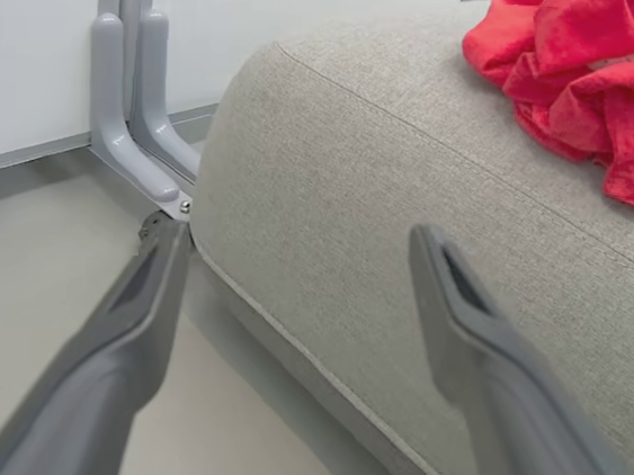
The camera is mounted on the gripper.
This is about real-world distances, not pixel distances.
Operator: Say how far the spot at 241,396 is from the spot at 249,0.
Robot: 22.3 in
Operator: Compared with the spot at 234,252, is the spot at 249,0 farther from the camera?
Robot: yes
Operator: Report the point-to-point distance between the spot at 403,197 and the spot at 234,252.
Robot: 7.2 in
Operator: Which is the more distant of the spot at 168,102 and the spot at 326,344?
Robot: the spot at 168,102
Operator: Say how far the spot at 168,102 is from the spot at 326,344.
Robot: 19.6 in
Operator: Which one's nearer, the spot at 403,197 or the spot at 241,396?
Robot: the spot at 403,197
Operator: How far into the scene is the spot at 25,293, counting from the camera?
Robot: 22.5 in
